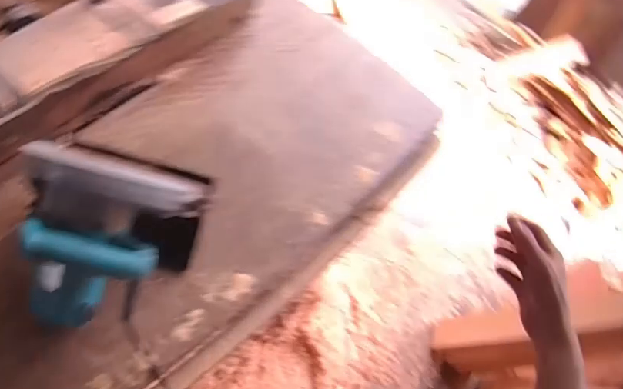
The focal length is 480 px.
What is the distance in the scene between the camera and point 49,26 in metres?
0.798

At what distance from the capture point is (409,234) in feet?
6.099

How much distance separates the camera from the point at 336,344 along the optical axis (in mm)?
1479

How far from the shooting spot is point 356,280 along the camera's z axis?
5.255ft

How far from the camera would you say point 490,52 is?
2.823 meters

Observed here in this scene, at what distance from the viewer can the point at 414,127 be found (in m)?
0.877

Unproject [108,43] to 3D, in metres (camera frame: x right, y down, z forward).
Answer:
(-0.354, -0.293, 0.795)

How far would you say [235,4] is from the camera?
0.905m

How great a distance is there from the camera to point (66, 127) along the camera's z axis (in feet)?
2.194

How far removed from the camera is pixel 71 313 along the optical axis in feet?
1.568
